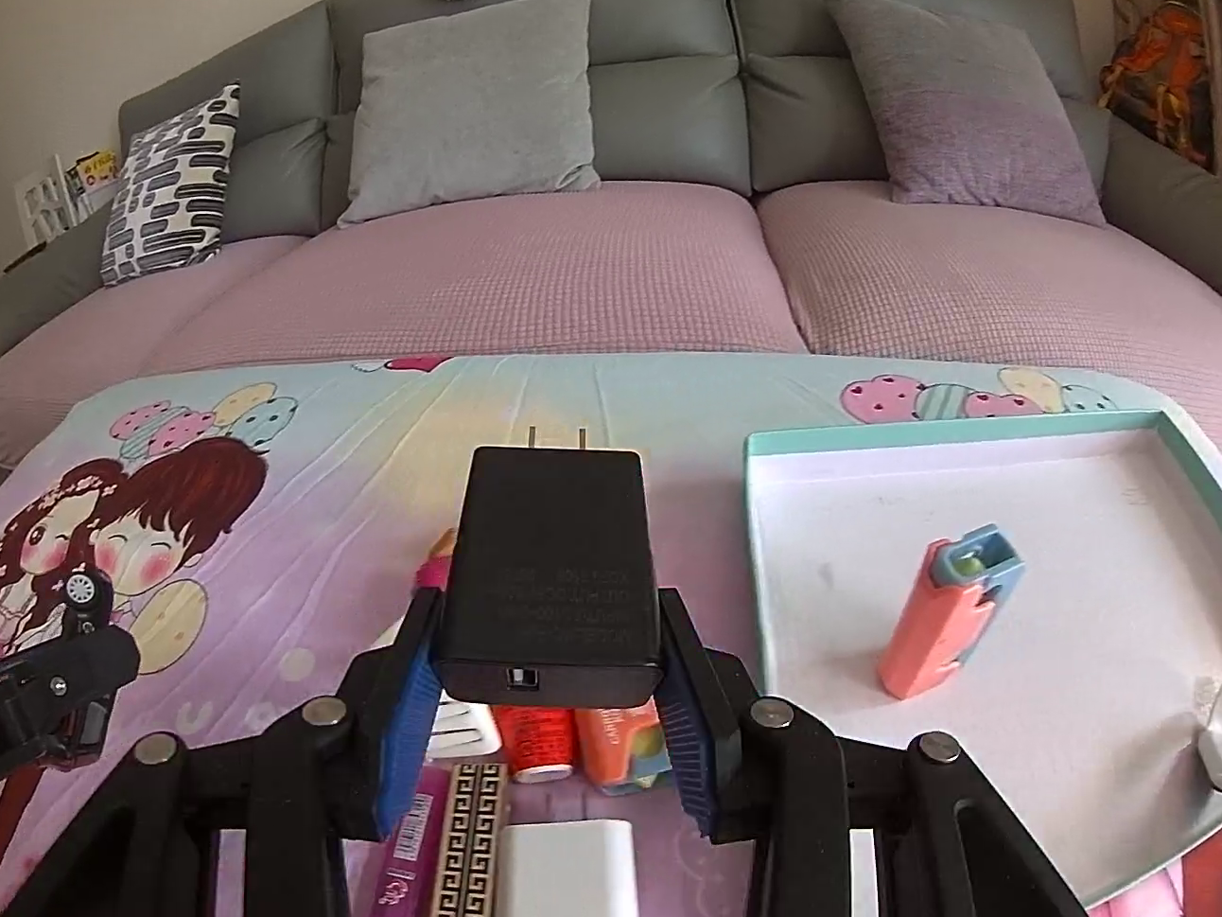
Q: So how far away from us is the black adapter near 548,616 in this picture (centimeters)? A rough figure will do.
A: Roughly 10cm.
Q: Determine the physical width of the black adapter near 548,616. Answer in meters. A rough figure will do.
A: Roughly 0.04m.
